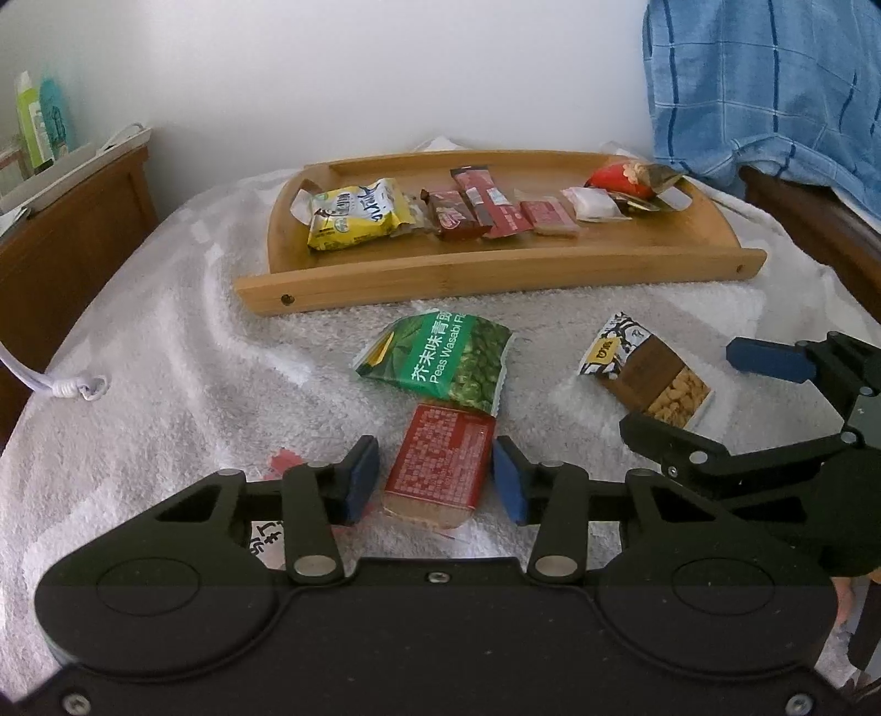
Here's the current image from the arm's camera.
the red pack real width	36 millimeters
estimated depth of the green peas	182 millimeters
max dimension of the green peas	62 millimeters
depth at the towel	221 millimeters
